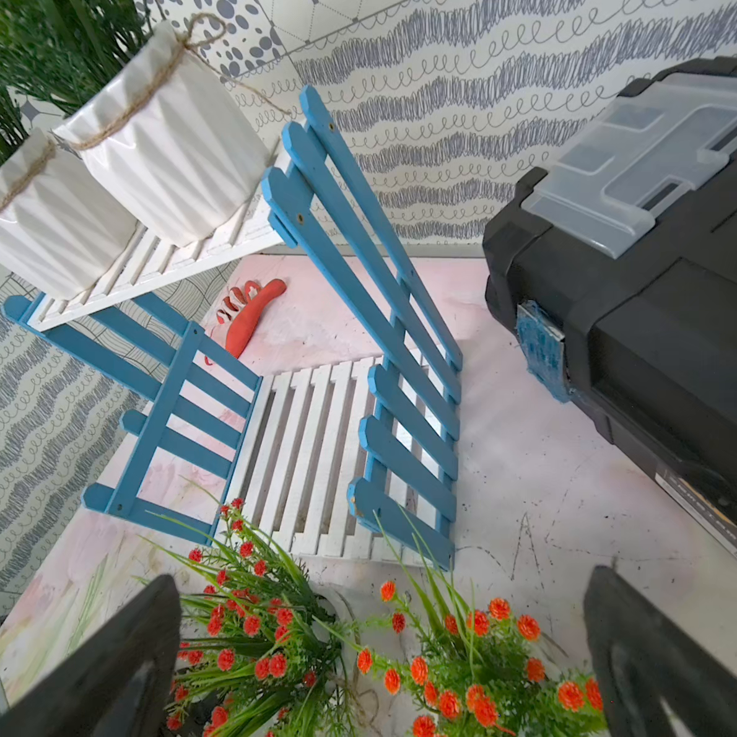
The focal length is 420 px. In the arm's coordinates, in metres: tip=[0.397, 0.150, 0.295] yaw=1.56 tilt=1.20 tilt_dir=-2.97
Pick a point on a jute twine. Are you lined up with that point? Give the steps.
Jute twine: pixel (186, 44)
Spot straight below the gripper: (517, 668)
Error right in the picture ≈ -0.080 m
Error up in the picture ≈ 0.243 m
Picture right, in the arm's axes = (cos(yaw), sin(yaw)) = (cos(1.56), sin(1.56)) = (0.011, 1.000)
Picture up, in the arm's axes = (-sin(yaw), cos(yaw)) = (-1.000, 0.011)
Move = error right · picture right + error up · picture up = -0.080 · (0.011, 1.000) + 0.243 · (-1.000, 0.011) = (-0.244, -0.077) m
Target = tip + move = (0.397, 0.150) + (-0.244, -0.077) = (0.153, 0.073) m
Length of the move = √((-0.244)² + (-0.077)²) = 0.256 m
Lined up (within 0.02 m)? 0.256 ≥ 0.02, so no
